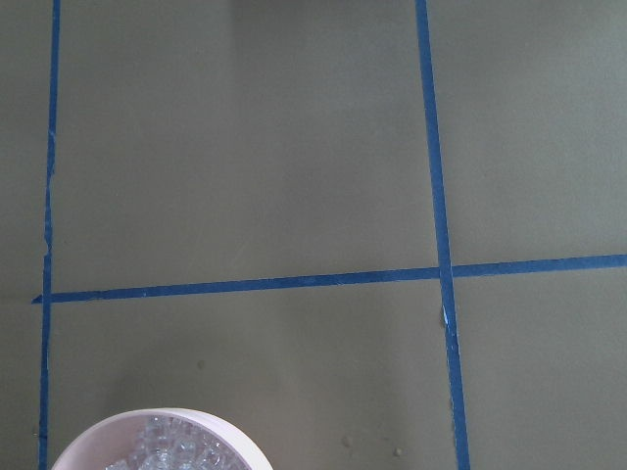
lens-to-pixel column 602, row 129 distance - 385 millimeters
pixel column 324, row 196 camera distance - 427 millimeters
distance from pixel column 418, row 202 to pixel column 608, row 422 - 232 millimeters
